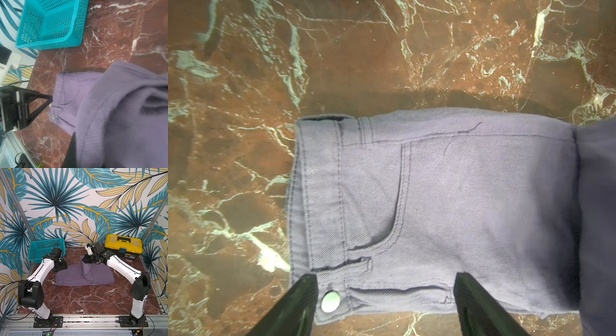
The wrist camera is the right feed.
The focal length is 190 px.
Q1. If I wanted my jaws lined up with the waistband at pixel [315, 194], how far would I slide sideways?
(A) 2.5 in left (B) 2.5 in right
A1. A

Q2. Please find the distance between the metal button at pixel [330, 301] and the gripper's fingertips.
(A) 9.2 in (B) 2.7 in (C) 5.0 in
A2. C

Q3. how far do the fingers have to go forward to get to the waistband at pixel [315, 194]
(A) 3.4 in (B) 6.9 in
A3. A

